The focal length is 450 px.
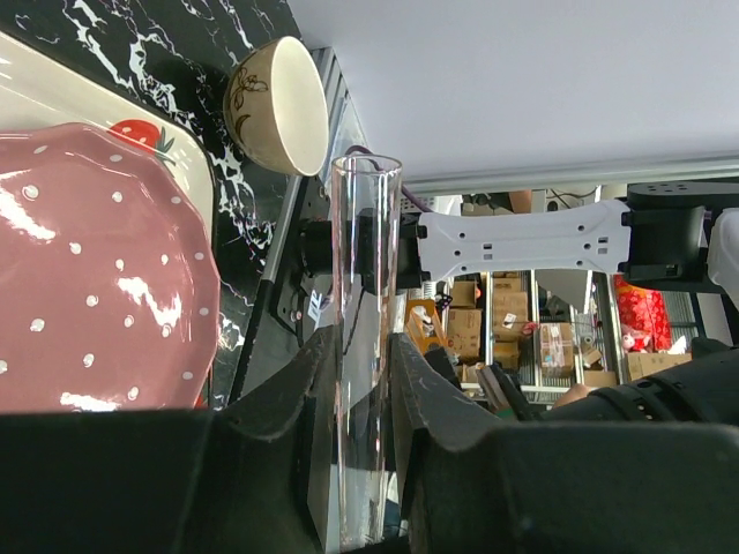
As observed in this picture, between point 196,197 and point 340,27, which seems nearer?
point 196,197

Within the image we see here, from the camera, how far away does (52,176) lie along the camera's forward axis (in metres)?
0.228

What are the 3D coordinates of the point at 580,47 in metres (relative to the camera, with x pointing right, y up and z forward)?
(0.284, 0.318, 0.606)

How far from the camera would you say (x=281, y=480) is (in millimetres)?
51

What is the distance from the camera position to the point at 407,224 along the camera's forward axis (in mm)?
457

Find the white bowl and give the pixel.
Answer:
(283, 104)

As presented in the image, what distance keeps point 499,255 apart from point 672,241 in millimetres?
149

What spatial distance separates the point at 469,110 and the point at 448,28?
0.144 metres

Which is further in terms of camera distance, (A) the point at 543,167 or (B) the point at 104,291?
(A) the point at 543,167

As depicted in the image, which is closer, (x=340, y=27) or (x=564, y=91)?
(x=340, y=27)

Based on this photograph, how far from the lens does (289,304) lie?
0.489 meters

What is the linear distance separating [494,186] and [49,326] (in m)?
0.758

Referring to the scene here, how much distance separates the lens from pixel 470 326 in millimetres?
3638

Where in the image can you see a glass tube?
[367, 231]

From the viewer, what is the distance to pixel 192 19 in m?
0.355

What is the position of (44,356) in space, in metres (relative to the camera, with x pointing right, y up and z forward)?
(-0.164, -0.038, 0.223)

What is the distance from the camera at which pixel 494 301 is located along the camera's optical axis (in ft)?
12.337

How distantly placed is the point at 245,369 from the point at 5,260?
23.8 cm

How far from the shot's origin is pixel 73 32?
0.842ft
